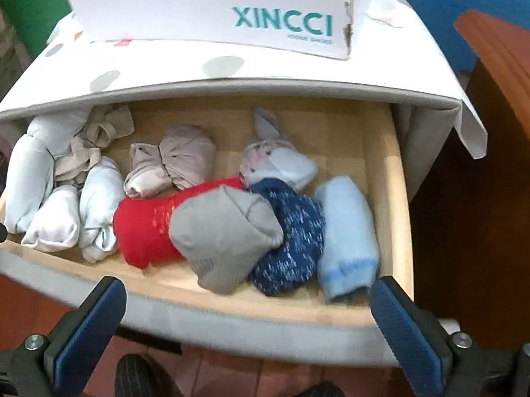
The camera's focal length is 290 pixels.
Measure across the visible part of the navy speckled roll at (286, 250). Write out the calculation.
Real size: about 9.3 cm
Edges: (285, 183), (287, 293)
Size in pixels = sqrt((287 - 285)^2 + (293 - 183)^2) = 110 px
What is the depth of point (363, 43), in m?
0.20
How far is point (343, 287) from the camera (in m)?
0.20
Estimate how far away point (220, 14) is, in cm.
19.3
